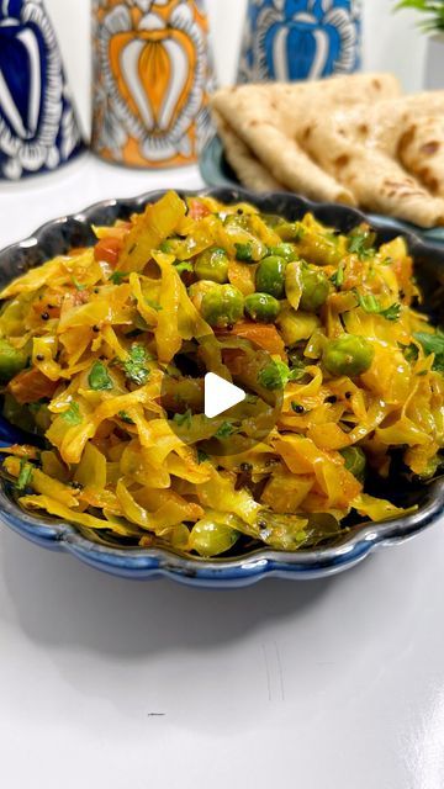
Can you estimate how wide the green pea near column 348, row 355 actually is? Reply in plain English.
Something like 1 cm.
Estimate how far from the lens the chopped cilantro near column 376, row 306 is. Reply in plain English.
Depth: 28 cm.
